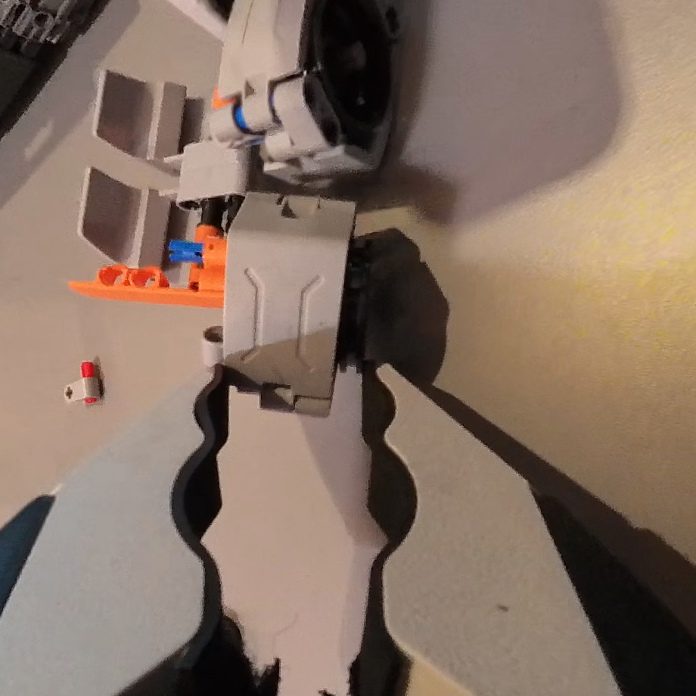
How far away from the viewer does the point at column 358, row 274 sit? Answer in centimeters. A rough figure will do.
14 centimeters from the camera.
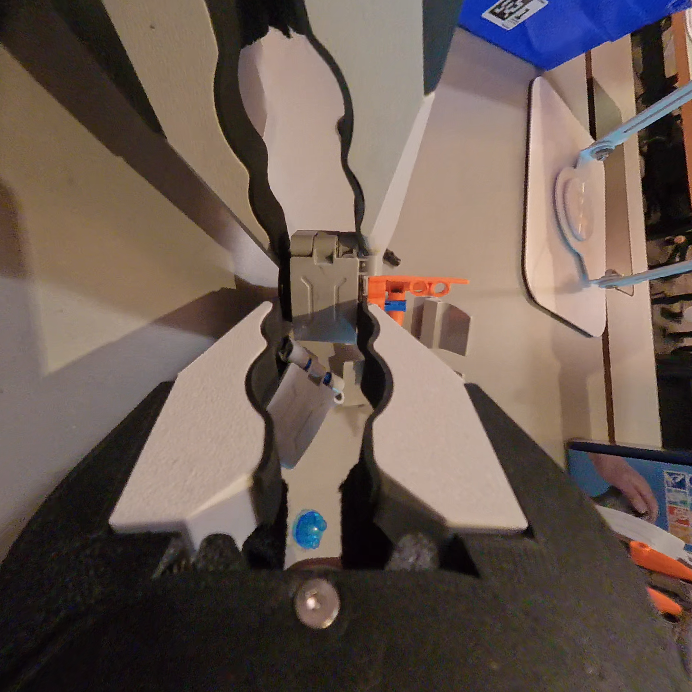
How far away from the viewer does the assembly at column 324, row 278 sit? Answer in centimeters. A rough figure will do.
13 centimeters from the camera.
